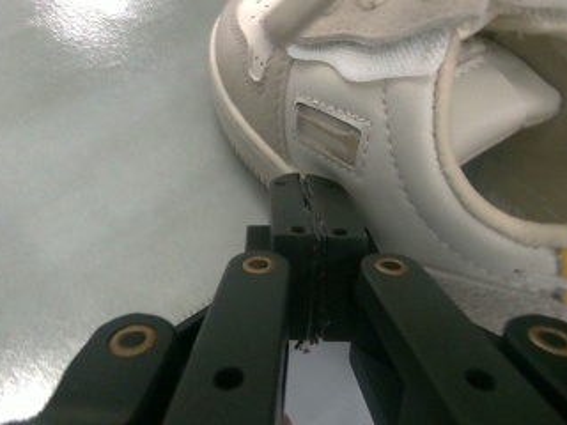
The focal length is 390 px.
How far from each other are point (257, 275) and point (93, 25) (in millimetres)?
160

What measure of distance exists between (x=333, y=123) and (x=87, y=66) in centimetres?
12.7

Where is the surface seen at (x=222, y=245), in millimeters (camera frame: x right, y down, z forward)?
(-21, 11, 133)

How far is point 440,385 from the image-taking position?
0.160 feet

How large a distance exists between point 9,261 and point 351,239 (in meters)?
0.121

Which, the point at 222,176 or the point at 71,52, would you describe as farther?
the point at 71,52

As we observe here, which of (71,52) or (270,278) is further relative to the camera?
(71,52)

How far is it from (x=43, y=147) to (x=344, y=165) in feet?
0.401

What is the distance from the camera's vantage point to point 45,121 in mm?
152

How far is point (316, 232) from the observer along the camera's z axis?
81 mm

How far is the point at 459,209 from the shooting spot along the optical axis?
0.253 feet

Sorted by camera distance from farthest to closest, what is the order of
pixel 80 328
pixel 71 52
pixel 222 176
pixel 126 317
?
pixel 71 52 > pixel 222 176 > pixel 80 328 > pixel 126 317

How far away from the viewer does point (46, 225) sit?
0.446 ft

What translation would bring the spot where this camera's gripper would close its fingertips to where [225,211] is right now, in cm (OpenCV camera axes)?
(-2.4, 0.4, 3.0)

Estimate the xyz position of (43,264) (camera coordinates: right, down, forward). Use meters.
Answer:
(-0.083, 0.018, 0.131)

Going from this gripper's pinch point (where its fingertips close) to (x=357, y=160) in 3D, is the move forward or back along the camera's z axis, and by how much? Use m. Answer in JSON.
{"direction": "back", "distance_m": 0.018}

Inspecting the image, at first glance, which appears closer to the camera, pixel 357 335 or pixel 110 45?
pixel 357 335

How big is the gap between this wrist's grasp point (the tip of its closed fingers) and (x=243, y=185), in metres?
0.038

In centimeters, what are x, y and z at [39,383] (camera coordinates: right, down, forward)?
(-7.5, 5.3, 11.7)

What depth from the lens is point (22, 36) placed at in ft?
0.556

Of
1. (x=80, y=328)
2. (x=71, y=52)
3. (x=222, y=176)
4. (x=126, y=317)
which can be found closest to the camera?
(x=126, y=317)

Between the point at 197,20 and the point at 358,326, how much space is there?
0.154 m

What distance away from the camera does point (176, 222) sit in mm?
136

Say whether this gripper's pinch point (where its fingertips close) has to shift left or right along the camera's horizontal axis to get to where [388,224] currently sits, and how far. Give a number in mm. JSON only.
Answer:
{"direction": "right", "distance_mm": 21}

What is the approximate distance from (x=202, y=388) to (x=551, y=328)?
54mm

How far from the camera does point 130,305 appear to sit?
12.5 cm

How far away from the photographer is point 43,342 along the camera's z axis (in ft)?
0.397
